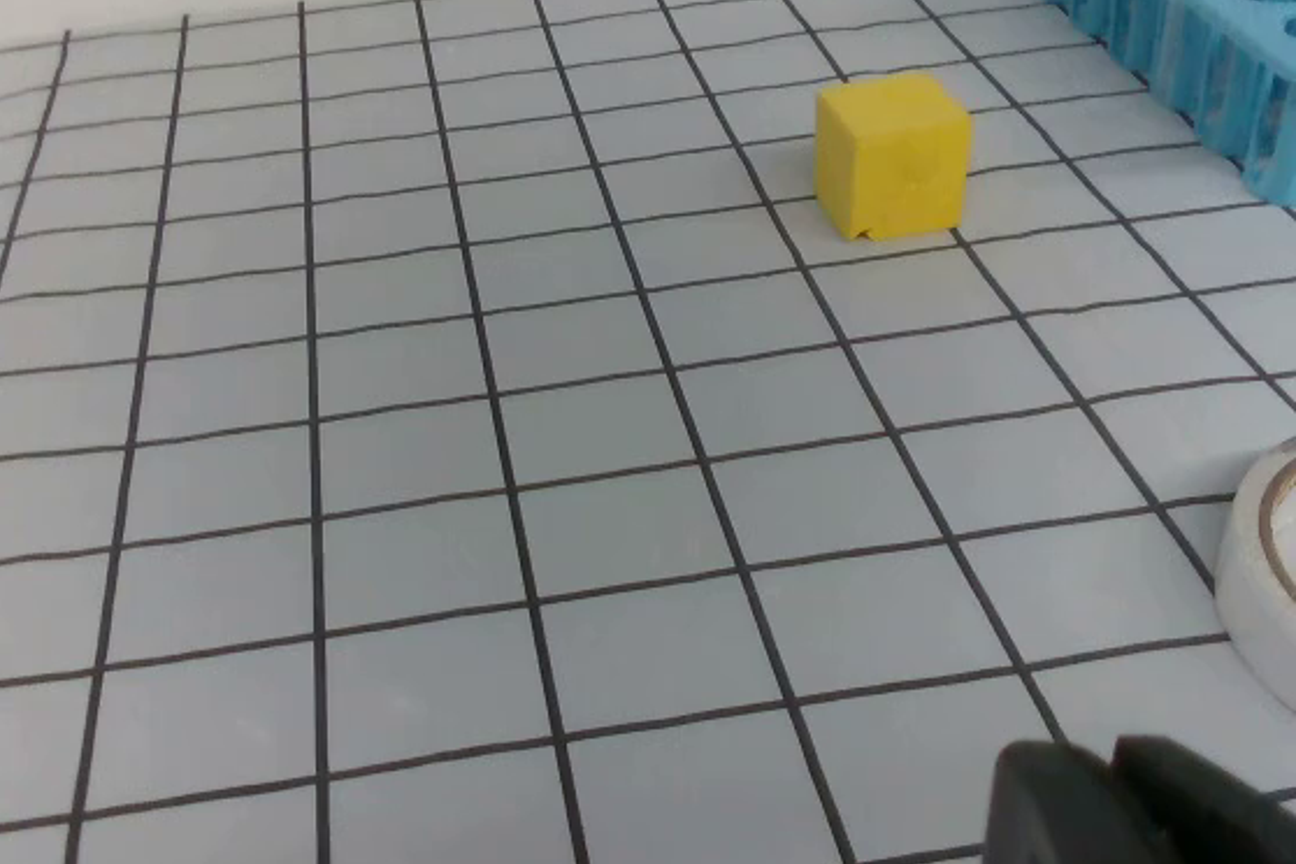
Estimate the yellow cube at (x=890, y=156)'s real width, not how big it looks in the image. Measure in inches. 2.0 inches.
